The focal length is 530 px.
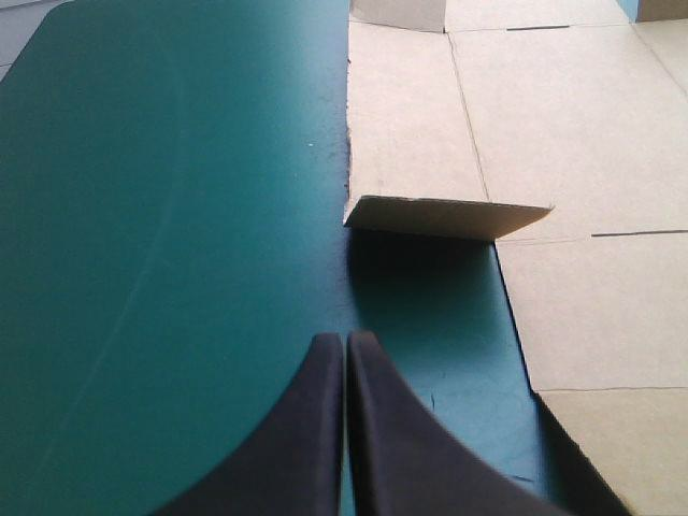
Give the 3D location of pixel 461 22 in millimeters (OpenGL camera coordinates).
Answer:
(127, 219, -559)

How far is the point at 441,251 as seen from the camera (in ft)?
1.131

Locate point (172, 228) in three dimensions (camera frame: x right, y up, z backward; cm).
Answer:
(-11.9, 0.2, -37.9)

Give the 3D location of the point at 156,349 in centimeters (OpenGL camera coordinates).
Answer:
(-10.6, -6.9, -31.0)

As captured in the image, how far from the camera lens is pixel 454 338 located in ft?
0.983

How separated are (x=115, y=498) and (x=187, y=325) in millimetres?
97

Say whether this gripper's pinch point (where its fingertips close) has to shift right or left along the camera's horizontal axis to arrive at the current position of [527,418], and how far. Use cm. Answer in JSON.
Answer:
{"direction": "right", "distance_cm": 9.1}

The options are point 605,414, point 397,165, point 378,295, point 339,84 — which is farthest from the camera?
point 339,84

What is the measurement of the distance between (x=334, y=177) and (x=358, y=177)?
0.018m

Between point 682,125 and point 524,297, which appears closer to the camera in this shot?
point 524,297

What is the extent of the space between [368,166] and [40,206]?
0.820 feet

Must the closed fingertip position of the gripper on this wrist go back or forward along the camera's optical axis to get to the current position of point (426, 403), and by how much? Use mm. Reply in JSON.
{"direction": "forward", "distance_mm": 155}

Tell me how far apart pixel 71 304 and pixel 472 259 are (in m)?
0.254

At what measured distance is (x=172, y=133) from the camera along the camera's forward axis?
0.460m

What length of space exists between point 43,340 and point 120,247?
77 mm

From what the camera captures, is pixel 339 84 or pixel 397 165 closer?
pixel 397 165

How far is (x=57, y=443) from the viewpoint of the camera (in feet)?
0.905

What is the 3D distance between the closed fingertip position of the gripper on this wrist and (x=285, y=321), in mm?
201

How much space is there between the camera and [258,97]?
49.0 cm

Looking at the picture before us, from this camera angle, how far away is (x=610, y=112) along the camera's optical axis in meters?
0.432

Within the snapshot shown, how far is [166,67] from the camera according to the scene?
54.1cm

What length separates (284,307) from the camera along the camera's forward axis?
323 millimetres

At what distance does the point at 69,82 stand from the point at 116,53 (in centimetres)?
6.3

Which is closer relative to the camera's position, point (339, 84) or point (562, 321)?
point (562, 321)

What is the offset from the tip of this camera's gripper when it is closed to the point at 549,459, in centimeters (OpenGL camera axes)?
(9.6, -7.5, -13.1)

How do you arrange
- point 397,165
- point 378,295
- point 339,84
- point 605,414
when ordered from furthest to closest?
point 339,84 → point 397,165 → point 378,295 → point 605,414

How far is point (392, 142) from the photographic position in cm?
42.6
